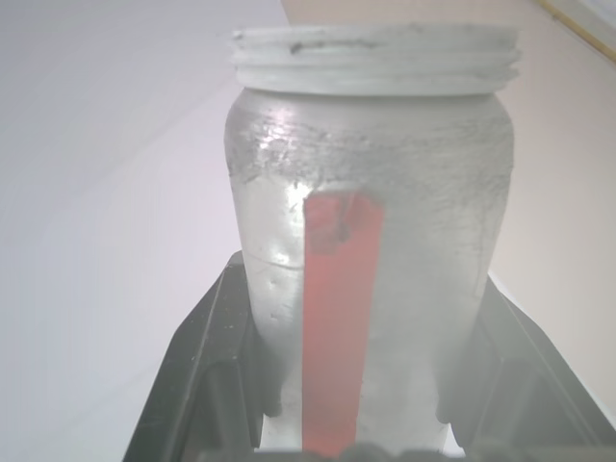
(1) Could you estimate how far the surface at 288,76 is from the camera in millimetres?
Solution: 54
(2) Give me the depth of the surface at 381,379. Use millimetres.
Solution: 62
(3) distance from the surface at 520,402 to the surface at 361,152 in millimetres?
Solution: 47
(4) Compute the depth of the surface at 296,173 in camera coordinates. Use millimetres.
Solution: 54
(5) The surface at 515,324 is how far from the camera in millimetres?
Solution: 65
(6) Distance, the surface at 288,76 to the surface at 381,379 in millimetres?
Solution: 49
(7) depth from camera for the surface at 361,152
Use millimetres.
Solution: 52
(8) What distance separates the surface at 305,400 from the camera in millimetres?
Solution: 65
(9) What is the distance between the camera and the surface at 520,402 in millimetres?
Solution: 60
